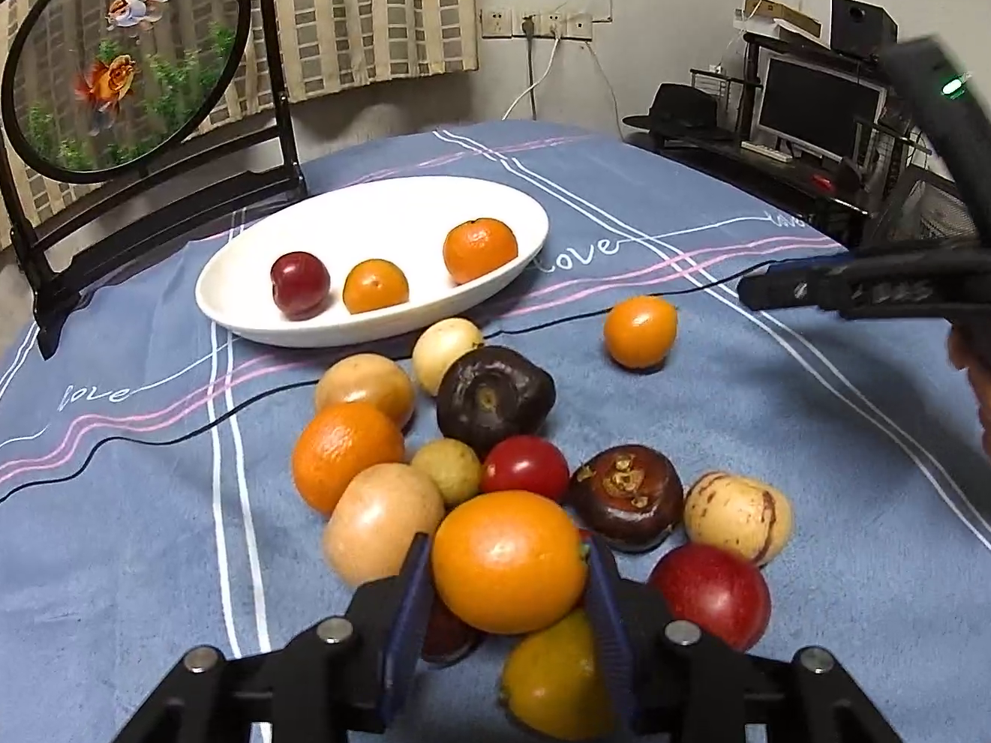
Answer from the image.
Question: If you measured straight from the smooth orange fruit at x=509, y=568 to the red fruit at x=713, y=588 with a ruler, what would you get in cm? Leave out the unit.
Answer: 5.9

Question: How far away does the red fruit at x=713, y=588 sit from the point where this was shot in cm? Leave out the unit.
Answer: 11.2

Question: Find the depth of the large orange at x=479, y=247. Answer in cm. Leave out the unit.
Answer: 25.4

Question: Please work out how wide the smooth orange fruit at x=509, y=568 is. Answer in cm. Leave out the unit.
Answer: 3.6

